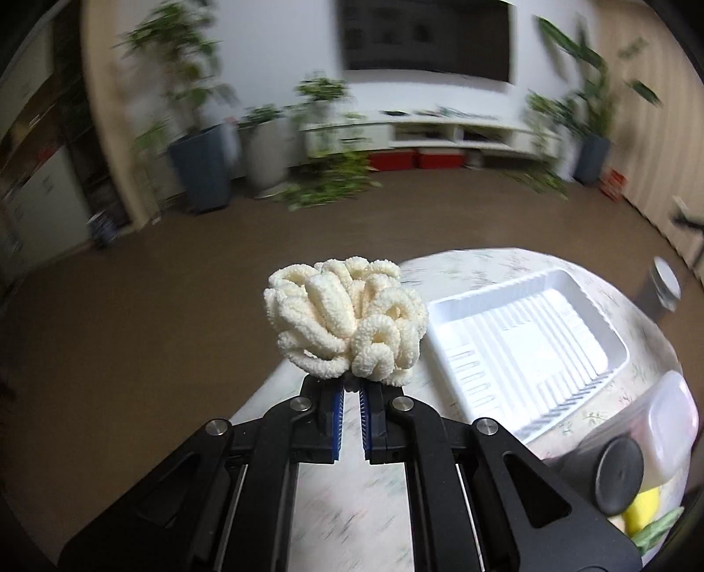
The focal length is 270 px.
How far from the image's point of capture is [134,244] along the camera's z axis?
1.448 meters

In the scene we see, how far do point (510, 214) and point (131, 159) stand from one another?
2.530 m

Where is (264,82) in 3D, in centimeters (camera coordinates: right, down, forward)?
(-55.4, -128.2, 134.7)

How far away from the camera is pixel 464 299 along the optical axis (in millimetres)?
313

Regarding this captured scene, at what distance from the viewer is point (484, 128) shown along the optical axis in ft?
5.467

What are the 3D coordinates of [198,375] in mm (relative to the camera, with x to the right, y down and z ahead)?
(-512, 317, 775)

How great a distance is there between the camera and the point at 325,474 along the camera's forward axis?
0.667ft

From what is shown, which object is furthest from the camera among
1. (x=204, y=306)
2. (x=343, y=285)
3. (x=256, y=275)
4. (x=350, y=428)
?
(x=256, y=275)

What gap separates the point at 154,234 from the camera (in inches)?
59.02

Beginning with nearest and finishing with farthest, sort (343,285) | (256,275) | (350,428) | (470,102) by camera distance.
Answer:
(343,285), (350,428), (256,275), (470,102)

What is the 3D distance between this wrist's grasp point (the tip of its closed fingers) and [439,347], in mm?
166

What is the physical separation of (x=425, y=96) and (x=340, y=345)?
2.094 metres

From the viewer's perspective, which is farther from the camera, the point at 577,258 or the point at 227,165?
the point at 227,165

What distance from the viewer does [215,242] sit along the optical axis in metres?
1.330

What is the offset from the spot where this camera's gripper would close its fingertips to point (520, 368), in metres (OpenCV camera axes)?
(0.199, 0.067, 0.129)

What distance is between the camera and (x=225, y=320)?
0.944 metres

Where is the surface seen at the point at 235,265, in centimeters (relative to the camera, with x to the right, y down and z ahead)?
(-52.7, -7.4, 117.0)

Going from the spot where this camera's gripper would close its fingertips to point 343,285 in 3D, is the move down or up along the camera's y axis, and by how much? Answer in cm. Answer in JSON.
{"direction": "up", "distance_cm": 3.3}

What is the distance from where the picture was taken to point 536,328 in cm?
29.6

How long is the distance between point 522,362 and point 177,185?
7.350 ft

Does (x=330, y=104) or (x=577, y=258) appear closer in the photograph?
(x=577, y=258)

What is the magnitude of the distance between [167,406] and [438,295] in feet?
2.928

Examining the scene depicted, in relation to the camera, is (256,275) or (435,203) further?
(435,203)

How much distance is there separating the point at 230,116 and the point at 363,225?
1149 millimetres

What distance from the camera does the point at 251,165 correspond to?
1448mm

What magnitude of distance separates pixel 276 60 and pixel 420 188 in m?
1.277

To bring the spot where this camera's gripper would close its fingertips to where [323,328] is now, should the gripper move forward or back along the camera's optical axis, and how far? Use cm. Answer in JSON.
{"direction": "back", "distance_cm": 4.3}
